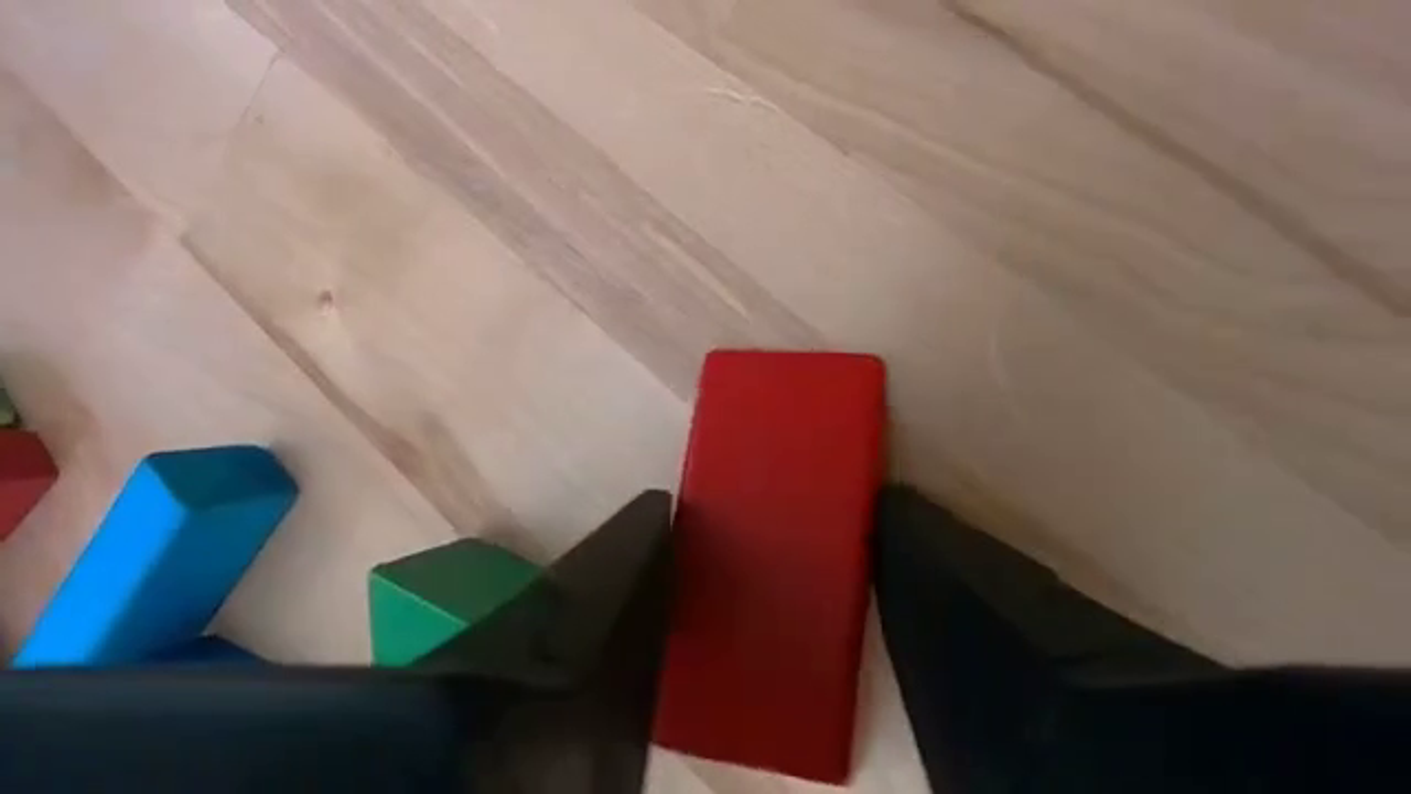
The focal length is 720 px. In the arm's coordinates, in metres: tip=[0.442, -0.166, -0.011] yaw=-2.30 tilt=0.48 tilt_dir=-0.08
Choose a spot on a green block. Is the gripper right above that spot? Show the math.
Green block: pixel (453, 601)
Where the gripper would land: (777, 528)
Gap right in the picture: about -0.038 m
Gap up in the picture: about -0.007 m
Picture right, in the arm's axes = (cos(yaw), sin(yaw)) = (cos(-2.30), sin(-2.30)) = (-0.666, -0.746)
Picture up, in the arm's axes = (-sin(yaw), cos(yaw)) = (0.746, -0.666)
Move = gap right * picture right + gap up * picture up = -0.038 * (-0.666, -0.746) + (-0.007) * (0.746, -0.666) = (0.020, 0.033) m
Target = tip + move = (0.442, -0.166) + (0.020, 0.033) = (0.462, -0.133) m
Distance to move = sqrt(0.020^2 + 0.033^2) = 0.039 m
Lined up (within 0.02 m)? 0.039 >= 0.02, so no
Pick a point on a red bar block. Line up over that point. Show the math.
Red bar block: pixel (772, 552)
Where the gripper would land: (777, 528)
Gap right in the picture: about 0.004 m
Gap up in the picture: about 0.001 m
Picture right, in the arm's axes = (cos(yaw), sin(yaw)) = (cos(-2.30), sin(-2.30)) = (-0.666, -0.746)
Picture up, in the arm's axes = (-sin(yaw), cos(yaw)) = (0.746, -0.666)
Move = gap right * picture right + gap up * picture up = 0.004 * (-0.666, -0.746) + 0.001 * (0.746, -0.666) = (-0.002, -0.004) m
Target = tip + move = (0.442, -0.166) + (-0.002, -0.004) = (0.440, -0.170) m
Distance to move = sqrt((-0.002)^2 + (-0.004)^2) = 0.004 m
Lined up before the move (within 0.02 m)? 0.004 < 0.02, so yes
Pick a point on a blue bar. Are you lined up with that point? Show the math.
Blue bar: pixel (155, 552)
Where the gripper would land: (777, 528)
Gap right in the picture: about -0.094 m
Gap up in the picture: about -0.004 m
Picture right, in the arm's axes = (cos(yaw), sin(yaw)) = (cos(-2.30), sin(-2.30)) = (-0.666, -0.746)
Picture up, in the arm's axes = (-sin(yaw), cos(yaw)) = (0.746, -0.666)
Move = gap right * picture right + gap up * picture up = -0.094 * (-0.666, -0.746) + (-0.004) * (0.746, -0.666) = (0.060, 0.073) m
Target = tip + move = (0.442, -0.166) + (0.060, 0.073) = (0.502, -0.093) m
Distance to move = sqrt(0.060^2 + 0.073^2) = 0.094 m
Lined up (within 0.02 m)? 0.094 >= 0.02, so no
